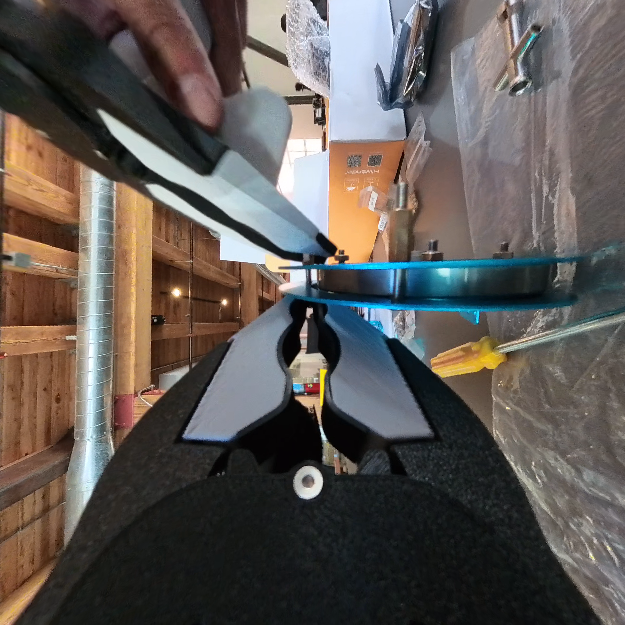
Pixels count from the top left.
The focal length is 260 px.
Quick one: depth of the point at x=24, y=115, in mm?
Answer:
111
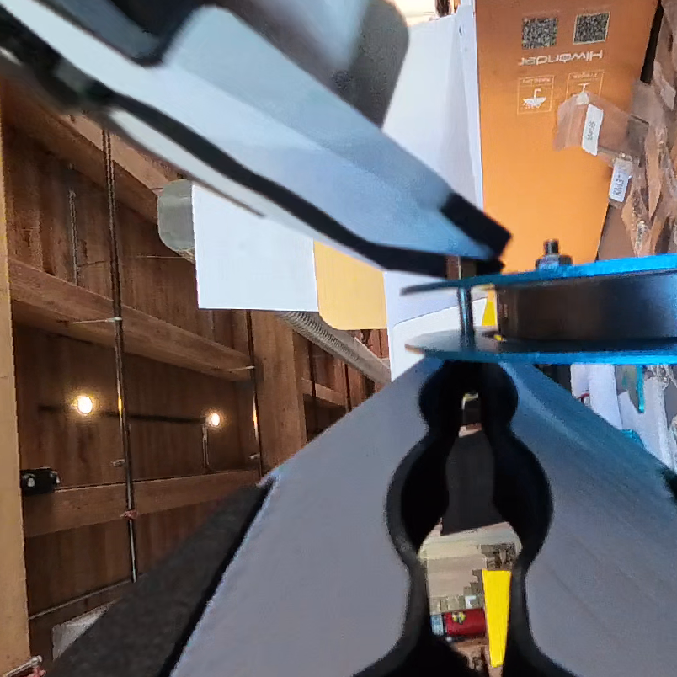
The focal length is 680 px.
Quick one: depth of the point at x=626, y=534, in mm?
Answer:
77
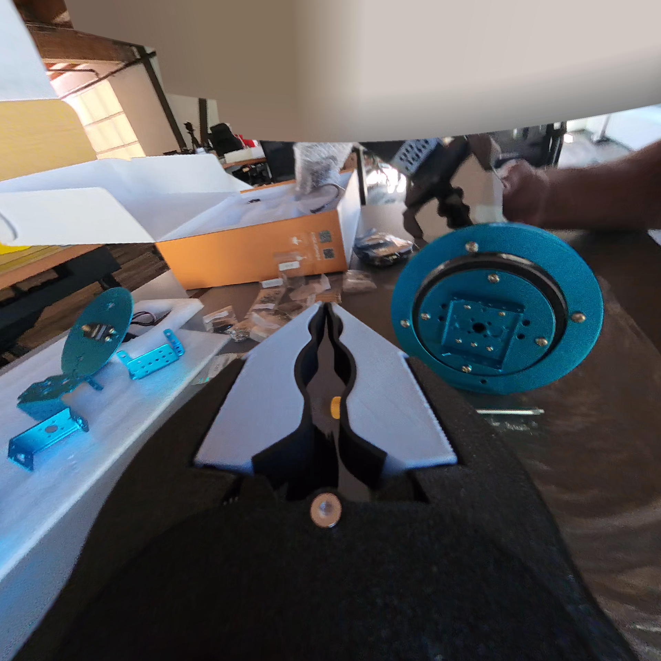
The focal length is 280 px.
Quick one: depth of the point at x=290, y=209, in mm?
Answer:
515
